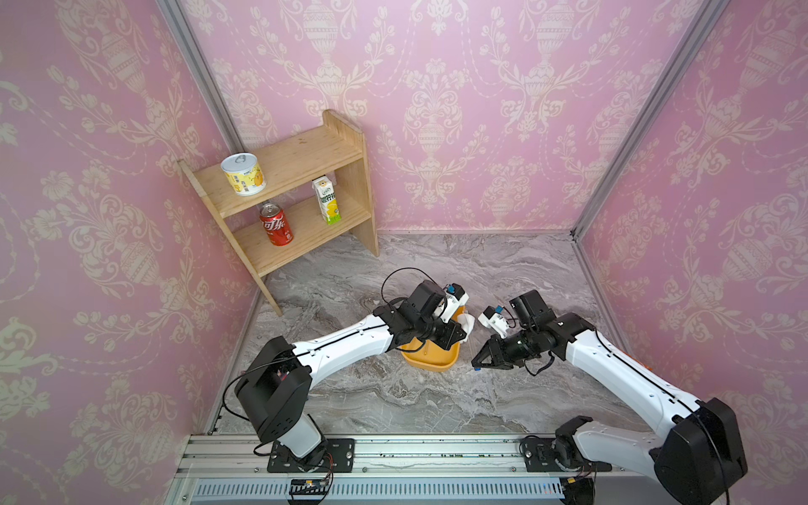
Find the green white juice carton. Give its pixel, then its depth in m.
(323, 187), 0.865 m
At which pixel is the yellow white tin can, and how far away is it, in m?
(244, 172), 0.673 m
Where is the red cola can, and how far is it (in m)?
(279, 229), 0.847 m
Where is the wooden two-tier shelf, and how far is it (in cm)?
(228, 182), 69.6 cm
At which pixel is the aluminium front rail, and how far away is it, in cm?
(483, 470), 74.5 cm
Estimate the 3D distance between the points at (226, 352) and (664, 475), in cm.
104.4
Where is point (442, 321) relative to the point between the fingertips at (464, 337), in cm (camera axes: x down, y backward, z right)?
-5.4, 7.5, -6.3
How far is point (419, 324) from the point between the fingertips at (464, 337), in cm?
18.2
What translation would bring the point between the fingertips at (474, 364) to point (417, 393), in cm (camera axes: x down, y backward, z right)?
10.8, -9.0, -13.6
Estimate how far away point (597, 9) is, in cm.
71.3
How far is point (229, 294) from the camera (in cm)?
94.9
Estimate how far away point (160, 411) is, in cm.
69.6
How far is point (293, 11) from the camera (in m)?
0.722
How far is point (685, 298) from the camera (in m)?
0.788
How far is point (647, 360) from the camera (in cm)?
90.8
